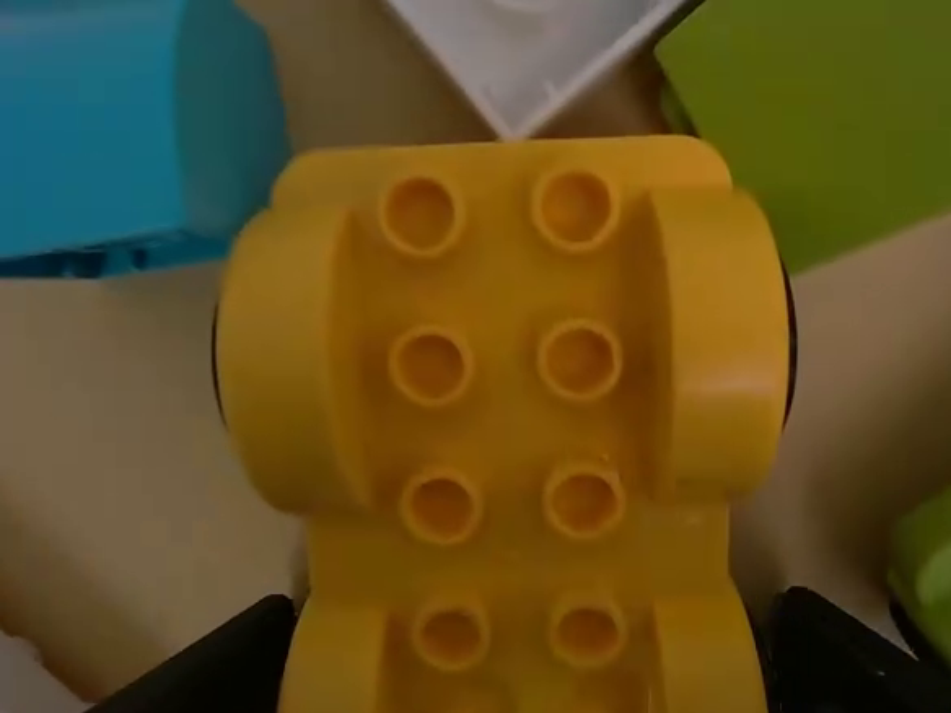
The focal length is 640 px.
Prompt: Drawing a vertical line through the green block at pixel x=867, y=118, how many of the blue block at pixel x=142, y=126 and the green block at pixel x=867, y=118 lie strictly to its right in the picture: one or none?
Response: none

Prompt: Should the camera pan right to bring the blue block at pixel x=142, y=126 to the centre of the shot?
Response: no

